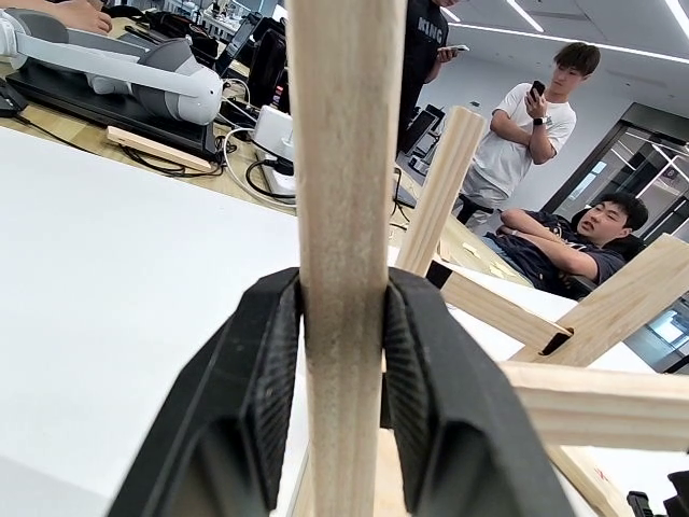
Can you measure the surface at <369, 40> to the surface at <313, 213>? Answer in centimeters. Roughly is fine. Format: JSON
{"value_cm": 4}

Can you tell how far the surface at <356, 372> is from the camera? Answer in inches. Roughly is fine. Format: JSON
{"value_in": 4}

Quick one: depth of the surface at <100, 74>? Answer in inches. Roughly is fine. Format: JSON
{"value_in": 17}

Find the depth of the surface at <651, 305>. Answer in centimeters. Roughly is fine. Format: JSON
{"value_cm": 23}

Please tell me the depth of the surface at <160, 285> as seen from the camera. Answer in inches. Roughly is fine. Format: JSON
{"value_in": 11}

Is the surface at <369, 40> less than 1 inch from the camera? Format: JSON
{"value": false}

